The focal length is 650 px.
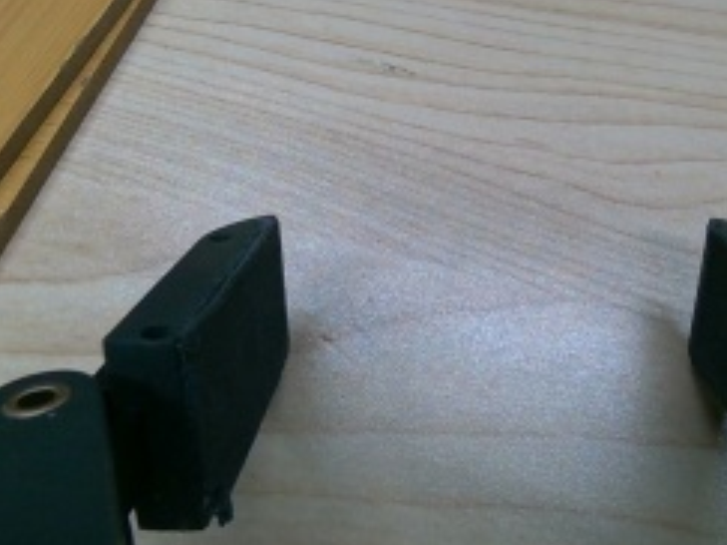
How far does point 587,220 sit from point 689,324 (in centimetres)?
2.5

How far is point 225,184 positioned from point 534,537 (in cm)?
8.0

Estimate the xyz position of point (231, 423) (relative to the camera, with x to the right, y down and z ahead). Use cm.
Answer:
(-1.5, 1.7, 7.7)

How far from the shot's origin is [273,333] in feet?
0.30

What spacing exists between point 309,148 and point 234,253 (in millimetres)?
47

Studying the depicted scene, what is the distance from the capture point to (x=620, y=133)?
0.393 feet

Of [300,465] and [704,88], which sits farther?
[704,88]

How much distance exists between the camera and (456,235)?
0.11 m

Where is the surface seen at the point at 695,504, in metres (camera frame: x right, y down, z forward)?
(0.048, 0.034, 0.091)

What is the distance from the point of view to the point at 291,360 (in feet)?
0.35

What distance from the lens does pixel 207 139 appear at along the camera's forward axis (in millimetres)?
128

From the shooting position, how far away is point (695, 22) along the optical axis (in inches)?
5.13

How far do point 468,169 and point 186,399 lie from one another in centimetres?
7.1

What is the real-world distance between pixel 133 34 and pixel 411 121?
0.06 meters

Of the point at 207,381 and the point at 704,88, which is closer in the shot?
the point at 207,381

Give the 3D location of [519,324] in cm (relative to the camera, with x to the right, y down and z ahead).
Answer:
(2.6, 0.9, 10.6)

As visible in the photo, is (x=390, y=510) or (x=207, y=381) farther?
(x=390, y=510)

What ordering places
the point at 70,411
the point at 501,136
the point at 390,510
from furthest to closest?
the point at 501,136 → the point at 390,510 → the point at 70,411

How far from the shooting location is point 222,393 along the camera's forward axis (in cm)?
7.6

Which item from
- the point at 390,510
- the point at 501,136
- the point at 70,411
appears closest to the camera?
the point at 70,411

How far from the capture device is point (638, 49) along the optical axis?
128 mm

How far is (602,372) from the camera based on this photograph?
0.331 feet

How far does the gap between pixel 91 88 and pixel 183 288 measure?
76 mm
